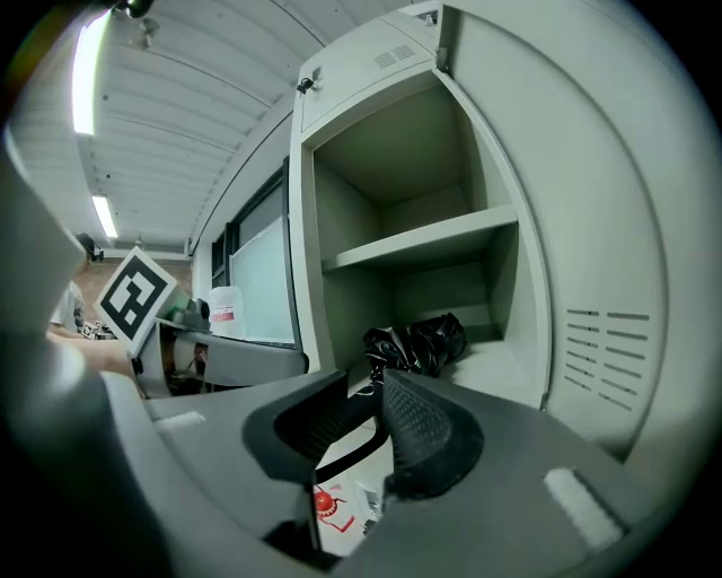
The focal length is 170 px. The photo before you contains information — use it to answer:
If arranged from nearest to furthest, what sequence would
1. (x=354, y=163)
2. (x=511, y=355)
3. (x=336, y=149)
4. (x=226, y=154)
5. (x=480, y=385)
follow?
(x=480, y=385) → (x=511, y=355) → (x=336, y=149) → (x=354, y=163) → (x=226, y=154)

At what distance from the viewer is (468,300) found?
45.4 cm

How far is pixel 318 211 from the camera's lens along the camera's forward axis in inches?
11.55

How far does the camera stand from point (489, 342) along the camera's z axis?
30.2 centimetres

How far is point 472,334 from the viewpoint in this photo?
15.00 inches

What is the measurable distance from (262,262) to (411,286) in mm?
1686

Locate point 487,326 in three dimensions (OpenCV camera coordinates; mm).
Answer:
(349, 112, 406)

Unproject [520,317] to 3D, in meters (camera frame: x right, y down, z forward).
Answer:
(0.218, 0.043, 0.183)

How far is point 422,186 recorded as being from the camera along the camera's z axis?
44.8 cm

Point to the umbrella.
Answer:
[417, 344]

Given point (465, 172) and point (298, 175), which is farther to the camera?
point (465, 172)

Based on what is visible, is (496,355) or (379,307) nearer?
(496,355)

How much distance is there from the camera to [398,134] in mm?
250

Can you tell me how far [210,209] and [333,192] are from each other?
2.758 metres

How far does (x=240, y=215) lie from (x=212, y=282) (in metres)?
1.558

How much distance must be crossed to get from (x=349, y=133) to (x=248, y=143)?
1.873 metres

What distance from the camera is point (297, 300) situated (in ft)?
0.754

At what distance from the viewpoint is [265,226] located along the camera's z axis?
5.615 ft
